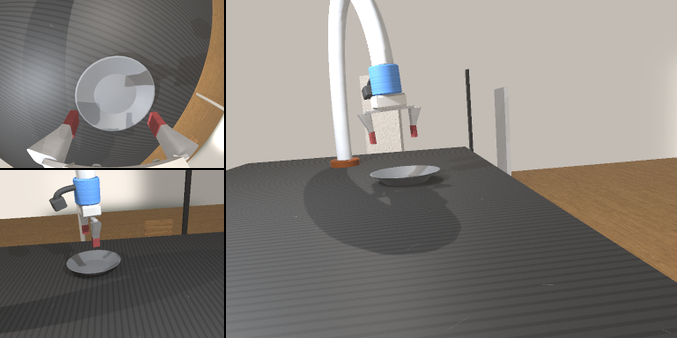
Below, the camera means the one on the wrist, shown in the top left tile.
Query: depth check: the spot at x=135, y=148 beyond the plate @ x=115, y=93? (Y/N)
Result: Y
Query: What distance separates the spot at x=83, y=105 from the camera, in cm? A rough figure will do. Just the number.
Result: 19
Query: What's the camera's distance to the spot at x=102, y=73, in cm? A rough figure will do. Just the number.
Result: 18
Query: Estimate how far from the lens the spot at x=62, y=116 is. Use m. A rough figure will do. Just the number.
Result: 0.21
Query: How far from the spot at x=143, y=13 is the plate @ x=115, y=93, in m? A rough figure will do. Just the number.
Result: 0.18
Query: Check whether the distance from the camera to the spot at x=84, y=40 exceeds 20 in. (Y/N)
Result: N
